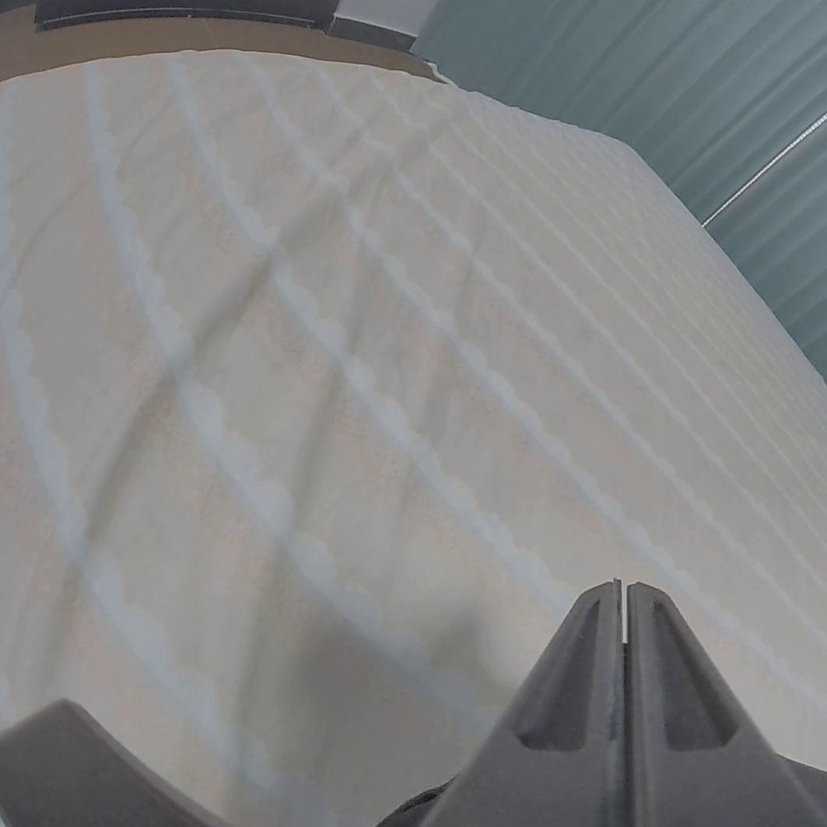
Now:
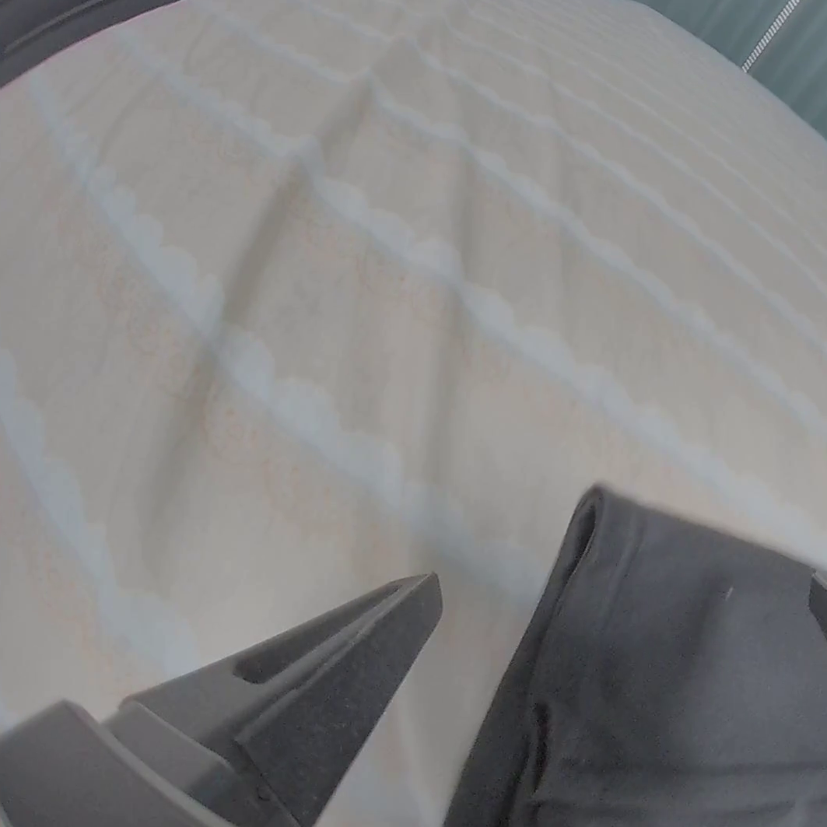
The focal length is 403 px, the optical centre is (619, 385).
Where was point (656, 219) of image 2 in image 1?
[524, 446]
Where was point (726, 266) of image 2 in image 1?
[588, 499]
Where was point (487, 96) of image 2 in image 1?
[393, 276]
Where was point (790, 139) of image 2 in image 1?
[727, 311]
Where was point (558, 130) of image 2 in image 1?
[453, 327]
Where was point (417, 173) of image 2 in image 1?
[281, 386]
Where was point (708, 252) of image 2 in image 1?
[572, 483]
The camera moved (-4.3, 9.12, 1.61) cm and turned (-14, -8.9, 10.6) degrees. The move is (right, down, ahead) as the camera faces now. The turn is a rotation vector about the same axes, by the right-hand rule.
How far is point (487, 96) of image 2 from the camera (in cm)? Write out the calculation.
In image 1: (393, 276)
Lens distortion: too large to triangulate
Depth ~ 23.8 cm
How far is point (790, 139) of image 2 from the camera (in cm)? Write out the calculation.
In image 1: (727, 311)
Lens distortion: too large to triangulate
Depth ~ 62.6 cm
